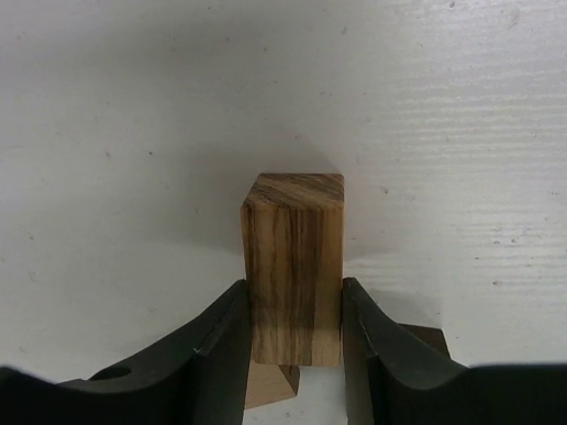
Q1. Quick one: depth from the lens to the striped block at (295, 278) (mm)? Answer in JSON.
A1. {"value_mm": 133}

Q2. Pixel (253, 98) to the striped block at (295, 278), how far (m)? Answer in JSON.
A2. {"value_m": 0.059}

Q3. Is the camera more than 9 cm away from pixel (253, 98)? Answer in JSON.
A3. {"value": true}

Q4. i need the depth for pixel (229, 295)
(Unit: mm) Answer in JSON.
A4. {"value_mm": 124}

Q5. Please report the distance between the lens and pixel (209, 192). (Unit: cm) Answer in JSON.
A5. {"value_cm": 15.7}

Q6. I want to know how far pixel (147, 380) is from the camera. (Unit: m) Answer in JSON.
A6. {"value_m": 0.067}

